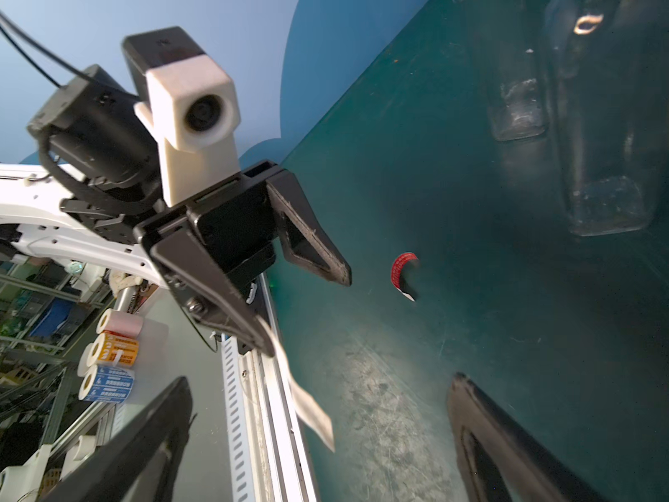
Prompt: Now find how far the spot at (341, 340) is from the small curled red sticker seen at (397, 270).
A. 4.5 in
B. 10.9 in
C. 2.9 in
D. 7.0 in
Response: A. 4.5 in

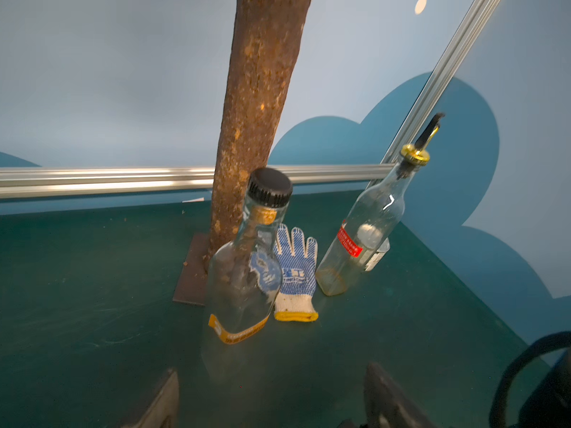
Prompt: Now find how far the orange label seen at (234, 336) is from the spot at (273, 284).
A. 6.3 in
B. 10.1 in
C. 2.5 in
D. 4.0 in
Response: C. 2.5 in

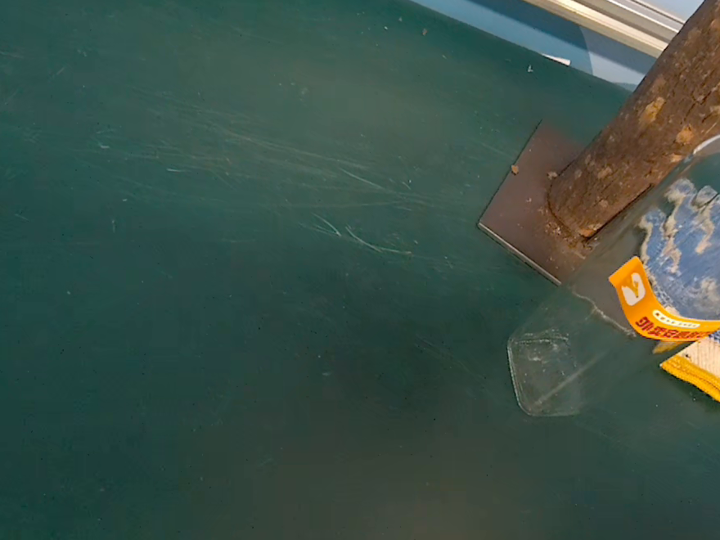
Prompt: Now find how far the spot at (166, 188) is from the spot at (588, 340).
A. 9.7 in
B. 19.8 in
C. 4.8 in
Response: A. 9.7 in

